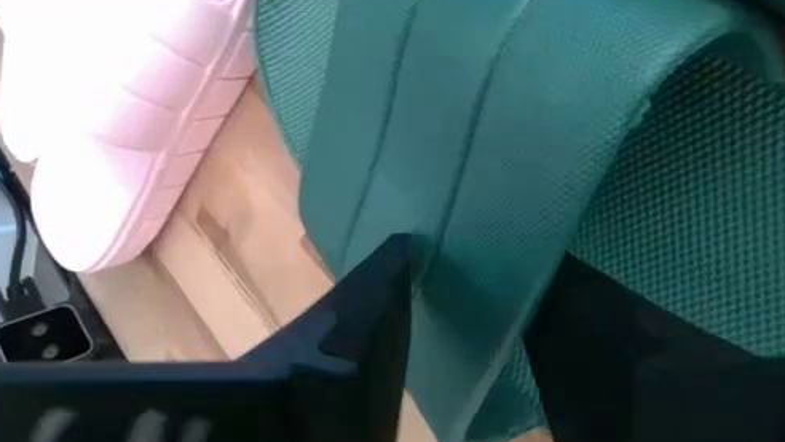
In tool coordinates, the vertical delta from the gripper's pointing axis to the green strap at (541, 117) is 0.04 m up.
